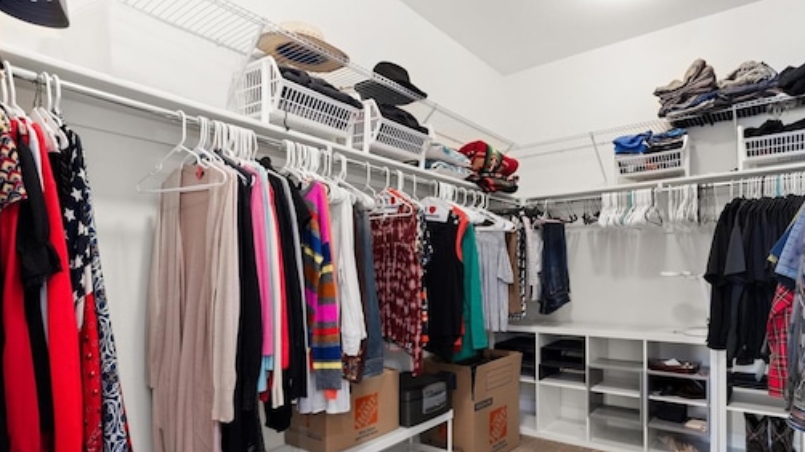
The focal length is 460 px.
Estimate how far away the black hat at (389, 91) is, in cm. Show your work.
Opposite edges: (358, 93), (426, 93)
True size ≈ 35.3 cm
Apparent size = 426 - 358 = 68 px
Depth = focal length · true size / apparent size = 460 · 35.3 / 68 = 238.8 cm
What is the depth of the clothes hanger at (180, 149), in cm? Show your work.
Opposite edges: (139, 181), (226, 181)
True size ≈ 29.1 cm
Apparent size = 226 - 139 = 87 px
Depth = focal length · true size / apparent size = 460 · 29.1 / 87 = 153.9 cm
